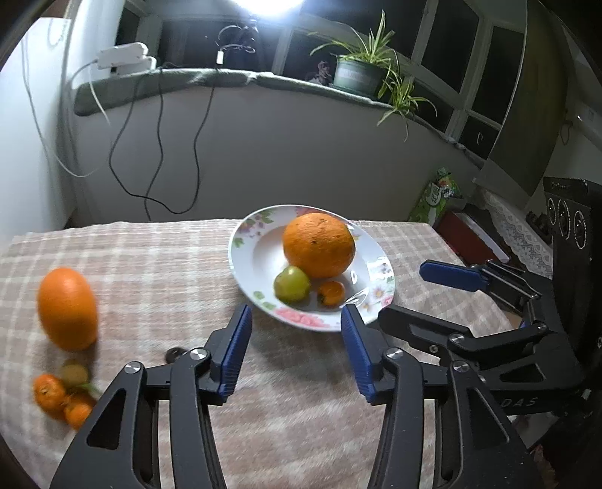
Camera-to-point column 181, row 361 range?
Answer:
It's 7 centimetres away.
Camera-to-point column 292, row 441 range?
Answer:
It's 13 centimetres away.
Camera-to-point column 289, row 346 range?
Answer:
It's 19 centimetres away.
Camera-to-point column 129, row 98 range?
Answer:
It's 31 centimetres away.
